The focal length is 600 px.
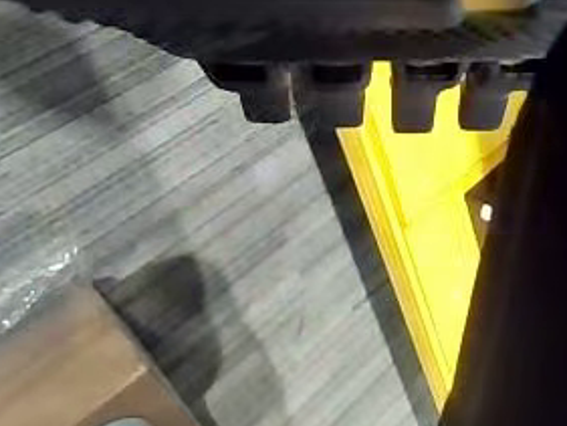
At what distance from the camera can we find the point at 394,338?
43.62 inches

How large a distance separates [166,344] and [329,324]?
0.889 ft

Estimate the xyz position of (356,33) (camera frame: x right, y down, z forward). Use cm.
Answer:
(0.9, -2.1, 7.2)

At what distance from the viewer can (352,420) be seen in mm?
1109

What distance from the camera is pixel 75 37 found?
0.681 metres

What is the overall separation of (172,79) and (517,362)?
73.5cm

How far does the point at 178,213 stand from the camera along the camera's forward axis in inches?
31.83

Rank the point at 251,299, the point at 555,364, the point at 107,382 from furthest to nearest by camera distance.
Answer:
the point at 251,299 → the point at 107,382 → the point at 555,364

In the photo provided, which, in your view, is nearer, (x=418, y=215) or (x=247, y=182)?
(x=418, y=215)

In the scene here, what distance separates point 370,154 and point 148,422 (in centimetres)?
32.8

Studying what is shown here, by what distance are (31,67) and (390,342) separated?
73.4 cm

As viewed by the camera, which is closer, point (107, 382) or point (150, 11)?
point (150, 11)

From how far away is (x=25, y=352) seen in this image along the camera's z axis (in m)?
0.709

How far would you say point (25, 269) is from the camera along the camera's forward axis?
738 millimetres

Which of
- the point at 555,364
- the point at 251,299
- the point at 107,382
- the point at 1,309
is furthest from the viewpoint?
the point at 251,299

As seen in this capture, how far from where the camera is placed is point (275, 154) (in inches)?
33.64

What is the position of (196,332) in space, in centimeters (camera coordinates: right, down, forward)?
(-11.4, 16.6, 88.0)

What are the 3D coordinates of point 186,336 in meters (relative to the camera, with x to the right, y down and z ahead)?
(-0.126, 0.170, 0.875)

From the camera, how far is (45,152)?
70.7 centimetres

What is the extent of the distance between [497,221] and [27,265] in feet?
2.461

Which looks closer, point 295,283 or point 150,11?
point 150,11

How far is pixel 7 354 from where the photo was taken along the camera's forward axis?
0.723 meters

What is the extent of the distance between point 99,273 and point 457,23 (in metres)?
0.763
